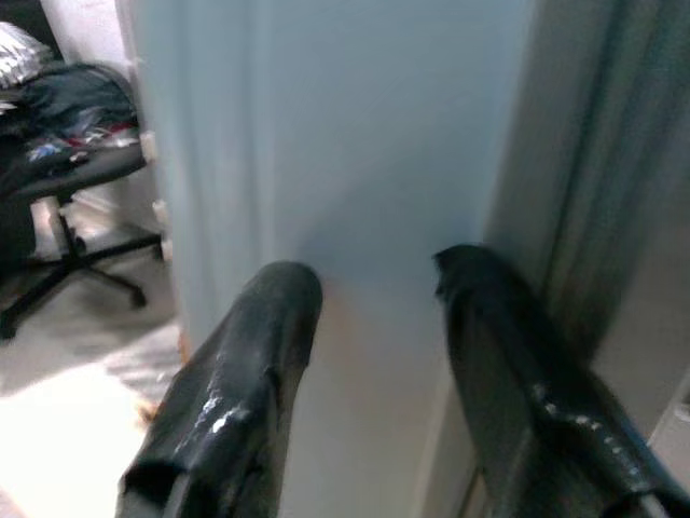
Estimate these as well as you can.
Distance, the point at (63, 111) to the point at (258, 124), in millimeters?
It comes to 1144 mm.
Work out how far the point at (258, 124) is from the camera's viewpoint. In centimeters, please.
9.6 cm.
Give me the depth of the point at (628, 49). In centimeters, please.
Depth: 6.6 cm.
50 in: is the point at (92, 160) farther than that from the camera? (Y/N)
N
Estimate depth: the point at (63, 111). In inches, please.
Approximately 39.2 in.
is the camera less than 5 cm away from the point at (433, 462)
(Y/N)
N
